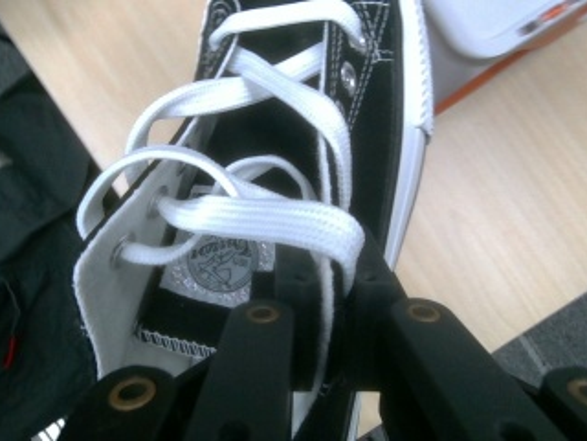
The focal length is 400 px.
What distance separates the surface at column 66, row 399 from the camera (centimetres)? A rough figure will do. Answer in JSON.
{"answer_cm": 43}
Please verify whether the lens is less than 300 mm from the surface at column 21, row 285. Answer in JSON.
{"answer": false}
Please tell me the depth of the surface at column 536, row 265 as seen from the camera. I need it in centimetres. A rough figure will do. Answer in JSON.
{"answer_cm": 37}
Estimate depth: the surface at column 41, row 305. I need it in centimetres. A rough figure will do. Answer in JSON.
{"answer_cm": 43}
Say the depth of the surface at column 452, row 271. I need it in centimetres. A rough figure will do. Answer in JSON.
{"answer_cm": 38}
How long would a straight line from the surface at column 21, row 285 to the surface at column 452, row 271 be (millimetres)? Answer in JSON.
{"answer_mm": 442}
